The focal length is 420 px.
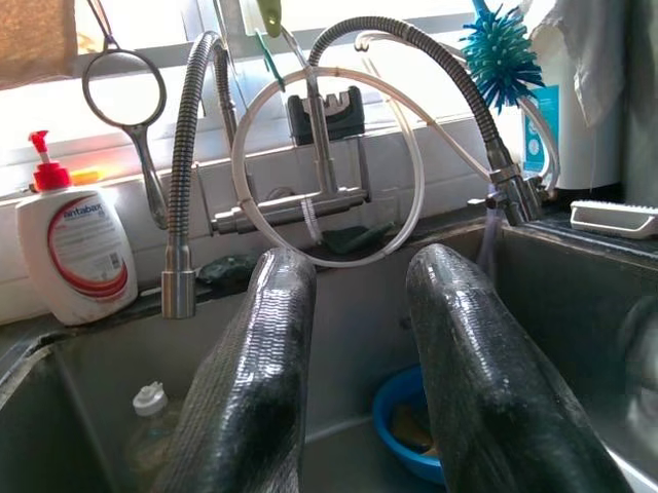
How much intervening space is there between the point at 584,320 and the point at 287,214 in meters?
0.326

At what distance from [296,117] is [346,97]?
71 millimetres

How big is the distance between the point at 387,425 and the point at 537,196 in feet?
0.958

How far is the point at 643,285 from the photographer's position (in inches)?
13.50

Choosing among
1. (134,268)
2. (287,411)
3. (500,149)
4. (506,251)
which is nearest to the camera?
(287,411)

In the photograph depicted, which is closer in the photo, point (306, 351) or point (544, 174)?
point (306, 351)

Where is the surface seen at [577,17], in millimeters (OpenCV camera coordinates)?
(246, -233, 404)

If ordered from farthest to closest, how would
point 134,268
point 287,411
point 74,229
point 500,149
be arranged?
point 134,268 → point 74,229 → point 500,149 → point 287,411

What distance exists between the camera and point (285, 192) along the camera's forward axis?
48.5 centimetres

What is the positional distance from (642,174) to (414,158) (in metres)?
0.242

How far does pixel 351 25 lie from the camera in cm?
38.9

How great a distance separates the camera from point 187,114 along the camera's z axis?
11.38 inches

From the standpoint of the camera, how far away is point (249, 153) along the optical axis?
48.6 cm

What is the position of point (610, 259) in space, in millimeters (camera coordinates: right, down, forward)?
(252, 10, 367)

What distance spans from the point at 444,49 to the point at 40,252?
41.1 centimetres

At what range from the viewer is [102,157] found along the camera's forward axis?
1.536 feet

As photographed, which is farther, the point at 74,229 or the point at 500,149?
the point at 74,229

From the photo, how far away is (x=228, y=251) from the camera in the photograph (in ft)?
1.521

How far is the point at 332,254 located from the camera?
463mm

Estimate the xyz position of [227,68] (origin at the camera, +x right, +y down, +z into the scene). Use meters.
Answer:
(-0.107, -0.182, 0.407)

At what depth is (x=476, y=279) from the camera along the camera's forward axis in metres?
0.078

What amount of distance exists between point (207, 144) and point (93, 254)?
16.5cm
